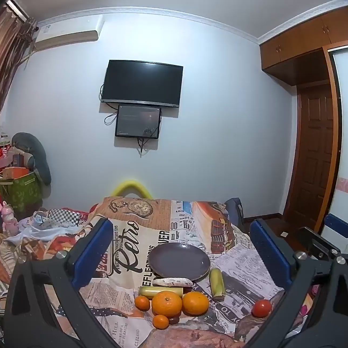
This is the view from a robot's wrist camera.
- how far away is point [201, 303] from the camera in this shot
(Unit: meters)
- 0.276 m
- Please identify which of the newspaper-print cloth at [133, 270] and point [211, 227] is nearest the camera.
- the newspaper-print cloth at [133, 270]
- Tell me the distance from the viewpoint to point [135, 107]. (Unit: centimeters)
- 135.8 cm
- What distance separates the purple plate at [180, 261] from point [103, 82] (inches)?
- 62.5 in
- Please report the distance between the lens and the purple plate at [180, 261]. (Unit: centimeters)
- 48.5 cm
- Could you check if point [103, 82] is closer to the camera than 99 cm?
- no
